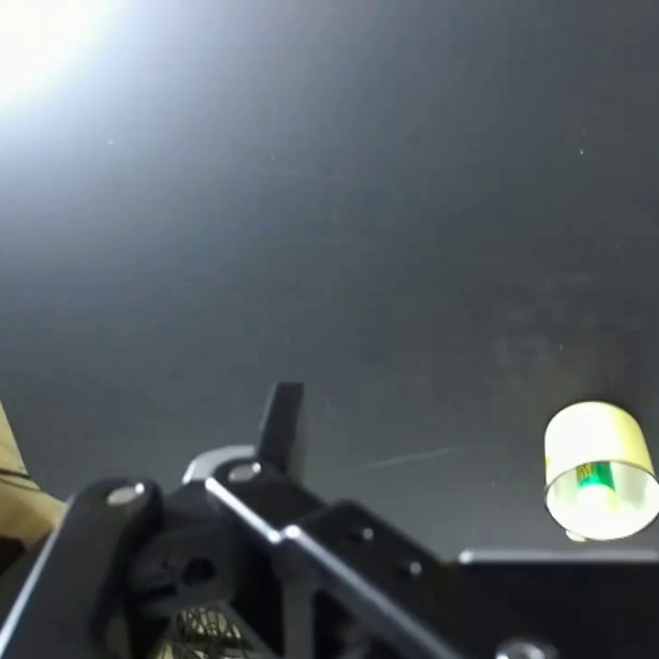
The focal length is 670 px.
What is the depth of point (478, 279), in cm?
56.7
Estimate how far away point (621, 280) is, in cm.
54.7
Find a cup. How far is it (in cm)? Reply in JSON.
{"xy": [592, 431], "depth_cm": 57.6}
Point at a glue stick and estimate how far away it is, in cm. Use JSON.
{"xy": [594, 474], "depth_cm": 55.4}
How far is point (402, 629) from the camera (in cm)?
7.5
